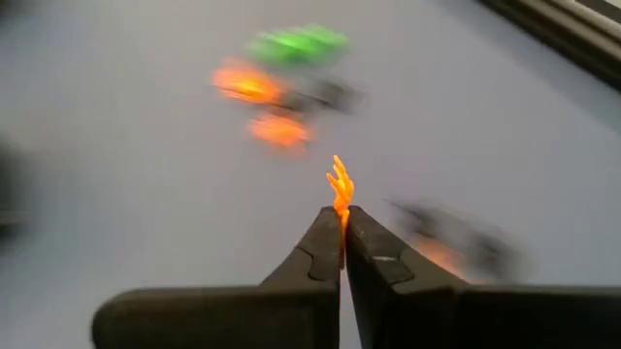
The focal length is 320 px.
Distance between the surface at [86, 110] and the surface at [375, 151] please
Answer:
That's roughly 9.6 inches.
depth from camera for the surface at [604, 157]
Answer:
Approximately 7.1 inches.
What distance is the surface at [375, 151] from the camera at?
Answer:
It's about 8.1 inches away.
The surface at [421, 270] or the surface at [81, 211]: which one is nearer the camera?
Answer:
The surface at [421, 270] is in front.
